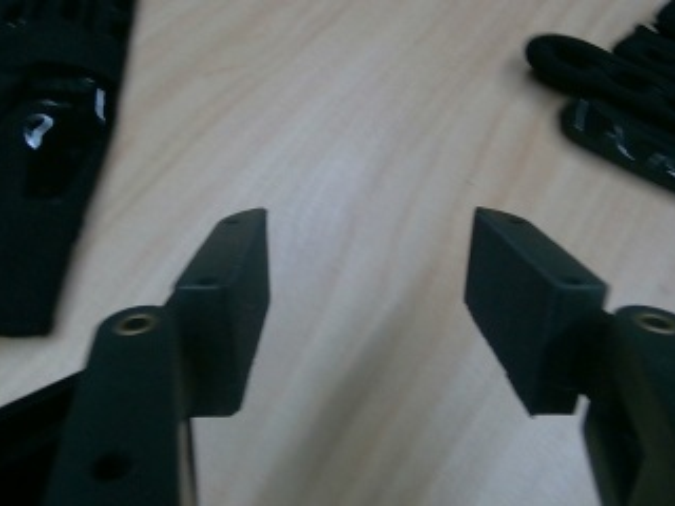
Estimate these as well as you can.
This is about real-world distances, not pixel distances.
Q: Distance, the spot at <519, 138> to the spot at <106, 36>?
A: Somewhere around 18.5 centimeters.
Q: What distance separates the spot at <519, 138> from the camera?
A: It's 18.5 centimeters away.
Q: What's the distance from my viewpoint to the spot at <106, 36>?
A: Around 20.4 centimeters.
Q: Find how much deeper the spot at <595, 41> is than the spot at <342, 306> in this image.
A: I'd say 5.2 centimeters.
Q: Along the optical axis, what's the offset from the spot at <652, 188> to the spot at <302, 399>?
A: My estimate is -3.0 centimeters.
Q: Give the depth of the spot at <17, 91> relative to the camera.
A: Depth: 18.5 centimeters.
